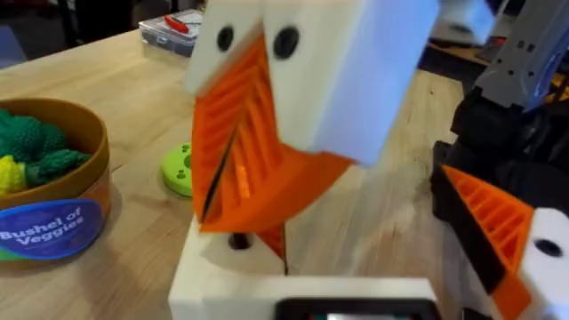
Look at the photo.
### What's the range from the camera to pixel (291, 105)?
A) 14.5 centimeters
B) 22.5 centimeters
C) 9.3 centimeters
C) 9.3 centimeters

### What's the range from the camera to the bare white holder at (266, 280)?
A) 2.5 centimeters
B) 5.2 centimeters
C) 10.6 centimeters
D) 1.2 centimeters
C) 10.6 centimeters

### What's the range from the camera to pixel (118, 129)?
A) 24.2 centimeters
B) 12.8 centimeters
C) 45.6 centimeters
C) 45.6 centimeters

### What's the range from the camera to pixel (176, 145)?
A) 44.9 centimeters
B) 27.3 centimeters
A) 44.9 centimeters

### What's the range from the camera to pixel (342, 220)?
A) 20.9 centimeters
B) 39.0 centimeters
B) 39.0 centimeters

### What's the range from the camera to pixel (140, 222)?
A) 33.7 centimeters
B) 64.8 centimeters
A) 33.7 centimeters

